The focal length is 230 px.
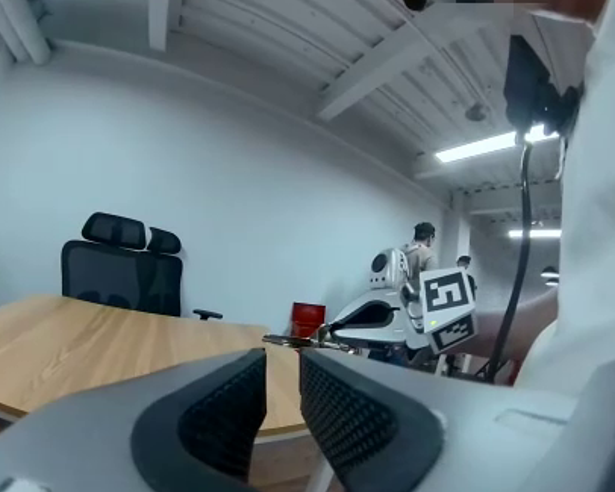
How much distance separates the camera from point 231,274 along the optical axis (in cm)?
161.8

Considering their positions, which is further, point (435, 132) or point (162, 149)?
point (435, 132)

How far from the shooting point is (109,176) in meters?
1.170

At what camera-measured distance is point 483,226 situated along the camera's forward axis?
319.7 centimetres

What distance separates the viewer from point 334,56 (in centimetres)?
139.2

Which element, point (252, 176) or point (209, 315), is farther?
point (252, 176)

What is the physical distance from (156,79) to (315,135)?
1.348 meters

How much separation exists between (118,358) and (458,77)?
220.4 cm

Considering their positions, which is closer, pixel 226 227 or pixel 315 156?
pixel 226 227

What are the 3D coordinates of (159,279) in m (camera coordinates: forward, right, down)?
(1.242, -0.904, 0.208)

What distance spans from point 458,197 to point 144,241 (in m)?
3.345

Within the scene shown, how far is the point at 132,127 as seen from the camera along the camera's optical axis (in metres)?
1.213

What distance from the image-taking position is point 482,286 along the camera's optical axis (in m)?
3.237

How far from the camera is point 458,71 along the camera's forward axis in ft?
3.757

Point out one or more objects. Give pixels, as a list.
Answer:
- clip [296,342]

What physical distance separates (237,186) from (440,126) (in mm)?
1928

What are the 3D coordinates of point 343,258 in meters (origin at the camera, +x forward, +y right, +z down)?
(2.052, 0.321, 0.110)

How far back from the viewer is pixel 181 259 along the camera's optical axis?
144.1 centimetres
